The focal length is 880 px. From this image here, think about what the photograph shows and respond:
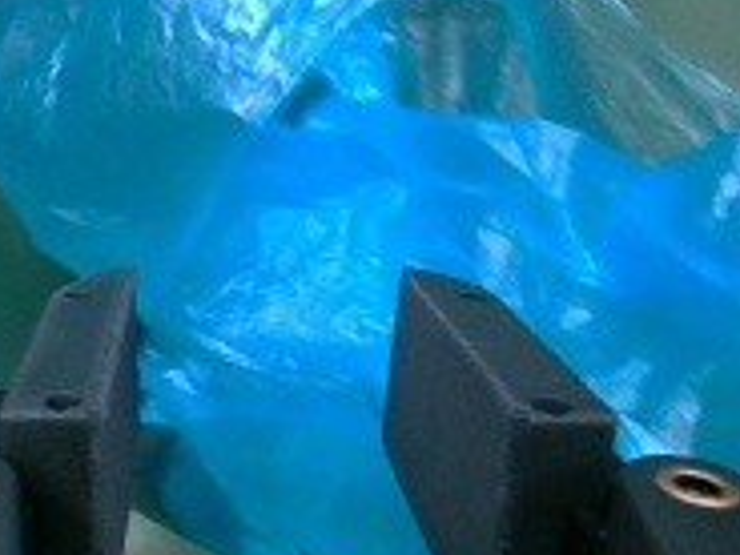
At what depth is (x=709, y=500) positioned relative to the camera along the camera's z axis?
0.07 m

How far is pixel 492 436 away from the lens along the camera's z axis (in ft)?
0.26

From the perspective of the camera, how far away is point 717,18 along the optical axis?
240 millimetres

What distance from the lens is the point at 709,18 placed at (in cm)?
24.2

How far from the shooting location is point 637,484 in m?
0.07

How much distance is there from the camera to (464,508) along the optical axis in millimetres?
85

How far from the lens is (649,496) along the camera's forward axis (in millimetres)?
72

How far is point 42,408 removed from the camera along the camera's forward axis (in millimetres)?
69
